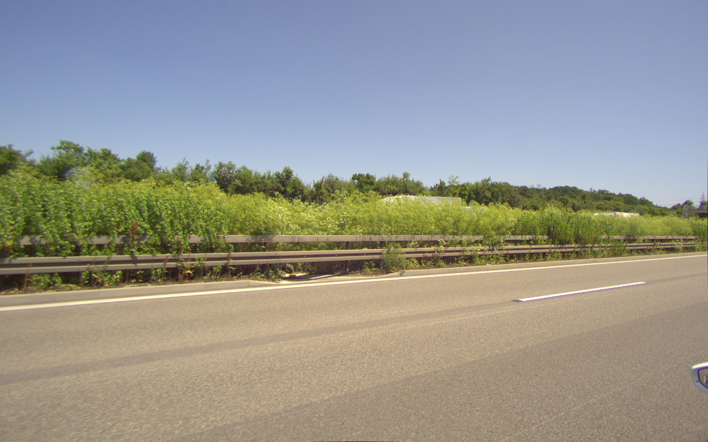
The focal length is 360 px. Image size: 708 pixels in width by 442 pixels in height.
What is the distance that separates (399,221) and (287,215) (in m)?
3.98

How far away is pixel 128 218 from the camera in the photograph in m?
8.19

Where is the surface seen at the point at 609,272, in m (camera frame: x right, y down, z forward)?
(8.74, 1.61, 12.53)

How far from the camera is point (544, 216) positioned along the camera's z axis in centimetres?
1674

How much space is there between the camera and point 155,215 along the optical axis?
8459mm

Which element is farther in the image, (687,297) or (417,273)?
(417,273)

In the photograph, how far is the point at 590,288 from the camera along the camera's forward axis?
891cm

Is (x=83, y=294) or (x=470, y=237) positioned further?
(x=470, y=237)

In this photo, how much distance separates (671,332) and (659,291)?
4.24 meters

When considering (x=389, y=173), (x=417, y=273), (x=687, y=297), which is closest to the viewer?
(x=687, y=297)

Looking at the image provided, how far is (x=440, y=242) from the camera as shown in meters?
12.9

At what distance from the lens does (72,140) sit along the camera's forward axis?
95.7ft

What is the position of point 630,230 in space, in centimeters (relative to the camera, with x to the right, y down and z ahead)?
(1572, 36, 2089)

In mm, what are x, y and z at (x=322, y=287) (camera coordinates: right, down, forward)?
(-811, 1443, 8598)

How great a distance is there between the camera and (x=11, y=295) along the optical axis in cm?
662

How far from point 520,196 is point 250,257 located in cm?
5755

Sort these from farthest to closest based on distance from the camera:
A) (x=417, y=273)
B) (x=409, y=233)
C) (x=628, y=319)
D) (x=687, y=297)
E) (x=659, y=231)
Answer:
(x=659, y=231) > (x=409, y=233) > (x=417, y=273) > (x=687, y=297) > (x=628, y=319)

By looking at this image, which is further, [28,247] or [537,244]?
[537,244]

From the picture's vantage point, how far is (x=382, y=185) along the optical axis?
43.2m

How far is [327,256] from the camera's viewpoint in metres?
10.6

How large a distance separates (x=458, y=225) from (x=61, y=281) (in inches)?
462

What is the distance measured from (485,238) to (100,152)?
30.5 m

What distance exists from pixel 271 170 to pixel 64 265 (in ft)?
101
